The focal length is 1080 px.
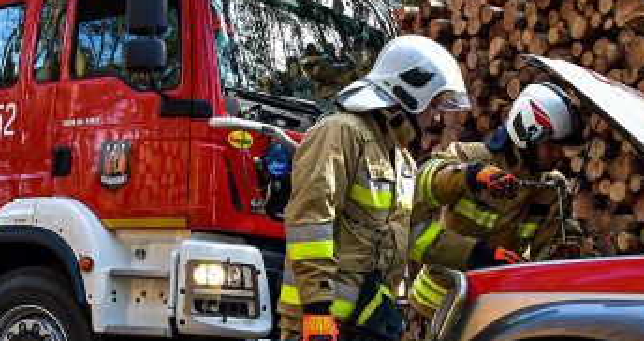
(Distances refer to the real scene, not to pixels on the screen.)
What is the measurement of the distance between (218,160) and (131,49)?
0.71m

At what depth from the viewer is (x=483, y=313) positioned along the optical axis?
143 inches

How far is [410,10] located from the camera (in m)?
8.34

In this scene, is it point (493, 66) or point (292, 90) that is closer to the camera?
point (292, 90)

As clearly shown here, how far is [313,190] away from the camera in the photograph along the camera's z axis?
12.2 feet

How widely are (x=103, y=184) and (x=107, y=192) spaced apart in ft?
0.17

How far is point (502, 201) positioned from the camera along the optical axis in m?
4.70

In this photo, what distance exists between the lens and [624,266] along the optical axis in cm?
326

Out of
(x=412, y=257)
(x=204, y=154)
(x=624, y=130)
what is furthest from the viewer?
(x=204, y=154)

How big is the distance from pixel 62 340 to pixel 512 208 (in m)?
2.78

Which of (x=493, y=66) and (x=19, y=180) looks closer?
(x=19, y=180)

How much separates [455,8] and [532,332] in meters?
5.00

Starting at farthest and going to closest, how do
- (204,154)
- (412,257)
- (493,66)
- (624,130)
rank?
1. (493,66)
2. (204,154)
3. (412,257)
4. (624,130)

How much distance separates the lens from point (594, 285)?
3293 millimetres

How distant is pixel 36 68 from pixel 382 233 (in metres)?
3.20

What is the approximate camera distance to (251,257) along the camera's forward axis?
554 cm

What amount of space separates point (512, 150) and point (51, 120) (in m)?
2.82

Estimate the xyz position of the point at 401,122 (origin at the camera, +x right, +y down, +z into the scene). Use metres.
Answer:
(0.30, -0.18, 4.06)

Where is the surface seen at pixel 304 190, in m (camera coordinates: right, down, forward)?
(-0.06, 0.07, 3.75)

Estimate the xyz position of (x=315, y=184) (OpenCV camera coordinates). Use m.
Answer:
(-0.02, 0.05, 3.74)

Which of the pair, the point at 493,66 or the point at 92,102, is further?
the point at 493,66

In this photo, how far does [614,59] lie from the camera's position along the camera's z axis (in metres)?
6.99

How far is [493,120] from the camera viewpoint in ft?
25.3
